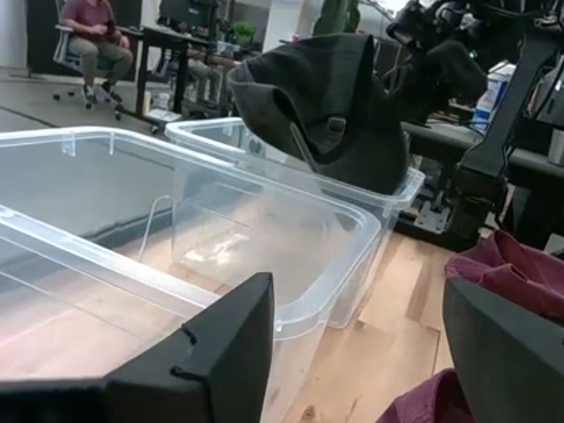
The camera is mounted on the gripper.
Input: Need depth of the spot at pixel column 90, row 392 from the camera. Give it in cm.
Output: ~3.6 centimetres.
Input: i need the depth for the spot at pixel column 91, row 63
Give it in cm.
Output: ~391.5 centimetres.
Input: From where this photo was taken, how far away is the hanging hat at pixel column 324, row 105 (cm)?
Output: ~41.0 centimetres.
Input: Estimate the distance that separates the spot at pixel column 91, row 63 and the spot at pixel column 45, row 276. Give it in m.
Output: ~4.166 metres.
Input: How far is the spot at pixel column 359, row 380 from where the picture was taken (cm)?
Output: ~31.1 centimetres.
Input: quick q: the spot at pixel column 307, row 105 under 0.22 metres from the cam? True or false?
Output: False.
